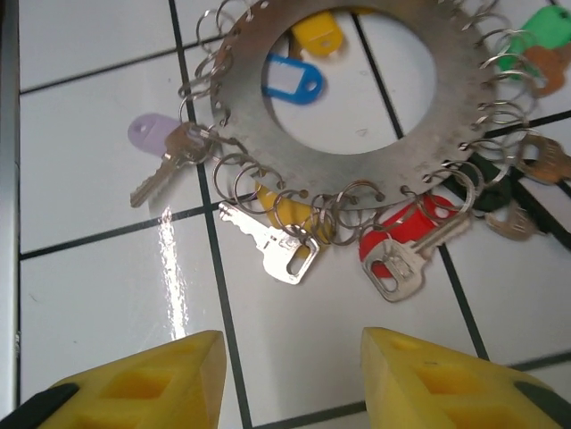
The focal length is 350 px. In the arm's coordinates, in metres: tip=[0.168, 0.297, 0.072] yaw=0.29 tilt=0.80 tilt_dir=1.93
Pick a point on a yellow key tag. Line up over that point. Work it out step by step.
Yellow key tag: pixel (318, 33)
Where the gripper would land: (303, 345)
Offset right in the picture ≈ 0.013 m
Offset up in the picture ≈ 0.157 m
Picture right, in the arm's axes = (cos(yaw), sin(yaw)) = (cos(0.29), sin(0.29)) = (0.958, 0.286)
Picture up, in the arm's axes = (-sin(yaw), cos(yaw)) = (-0.286, 0.958)
Move = offset right × picture right + offset up × picture up = 0.013 × (0.958, 0.286) + 0.157 × (-0.286, 0.958) = (-0.032, 0.154) m
Target = tip + move = (0.168, 0.297) + (-0.032, 0.154) = (0.136, 0.451) m
Length of the move = √((-0.032)² + 0.154²) = 0.157 m
Lined up before moving (within 0.02 m)? 0.157 ≥ 0.02, so no
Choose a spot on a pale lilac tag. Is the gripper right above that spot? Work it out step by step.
Pale lilac tag: pixel (149, 130)
Where the gripper would land: (303, 345)
Offset right in the picture ≈ -0.079 m
Offset up in the picture ≈ 0.109 m
Picture right, in the arm's axes = (cos(yaw), sin(yaw)) = (cos(0.29), sin(0.29)) = (0.958, 0.286)
Picture up, in the arm's axes = (-sin(yaw), cos(yaw)) = (-0.286, 0.958)
Move = offset right × picture right + offset up × picture up = -0.079 × (0.958, 0.286) + 0.109 × (-0.286, 0.958) = (-0.107, 0.082) m
Target = tip + move = (0.168, 0.297) + (-0.107, 0.082) = (0.061, 0.379) m
Length of the move = √((-0.107)² + 0.082²) = 0.135 m
Lined up (within 0.02 m)? 0.135 ≥ 0.02, so no
